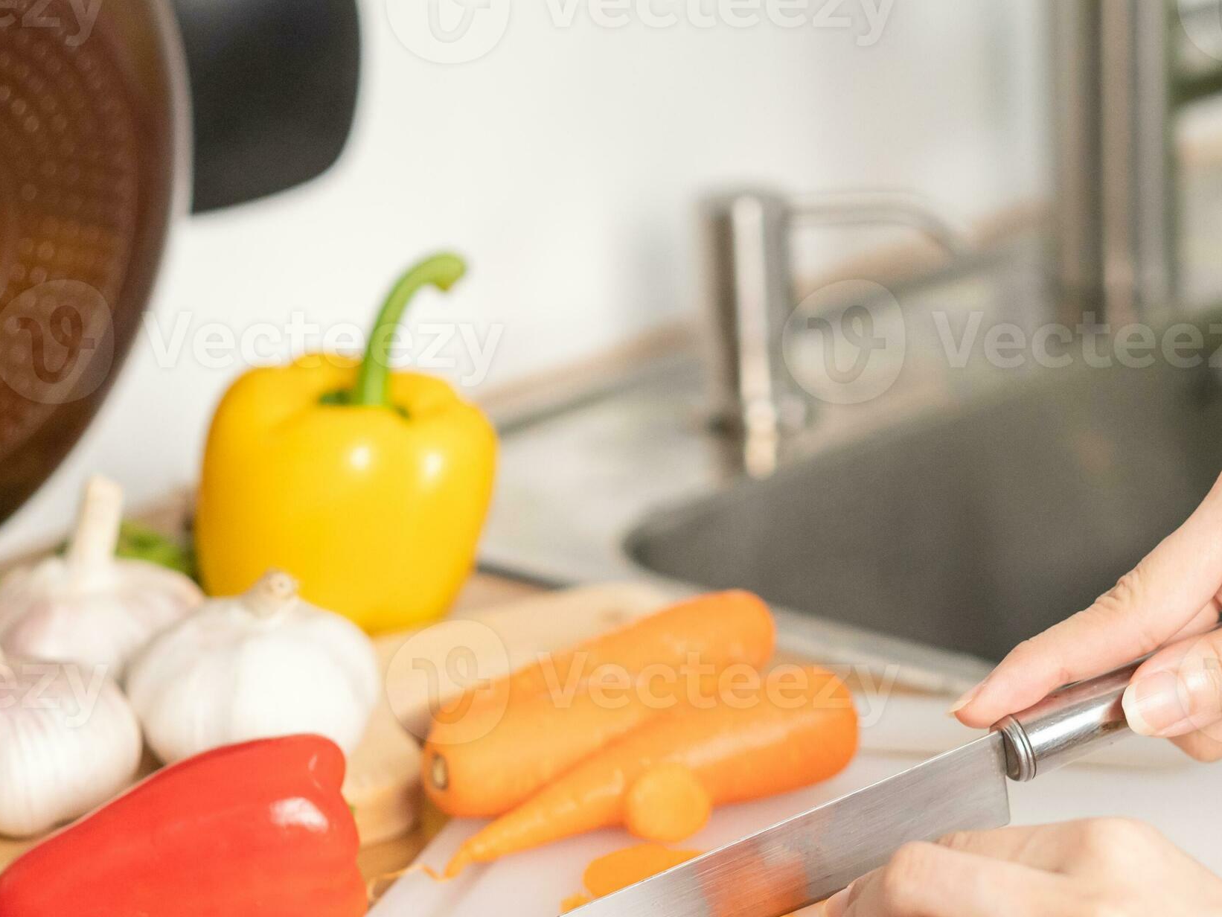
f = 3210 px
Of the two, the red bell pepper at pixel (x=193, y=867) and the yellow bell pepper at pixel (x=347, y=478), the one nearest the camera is the red bell pepper.
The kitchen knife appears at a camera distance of 0.9m.
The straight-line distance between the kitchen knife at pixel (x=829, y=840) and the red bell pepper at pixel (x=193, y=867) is 0.2m.
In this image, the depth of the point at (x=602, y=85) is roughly 1.4m.
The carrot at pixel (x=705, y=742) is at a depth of 1.0m.
